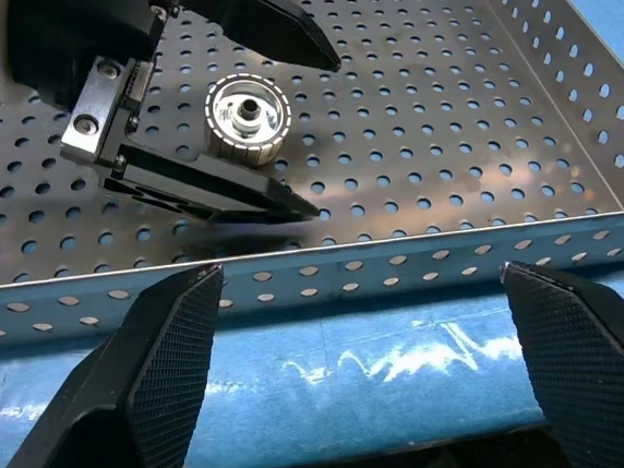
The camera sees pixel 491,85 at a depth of 23.0 centimetres.
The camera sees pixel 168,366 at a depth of 7.1 centimetres.
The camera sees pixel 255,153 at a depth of 18.2 centimetres.
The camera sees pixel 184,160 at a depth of 14.0 centimetres.
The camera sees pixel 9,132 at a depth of 19.6 centimetres.
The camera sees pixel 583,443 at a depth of 7.3 centimetres.
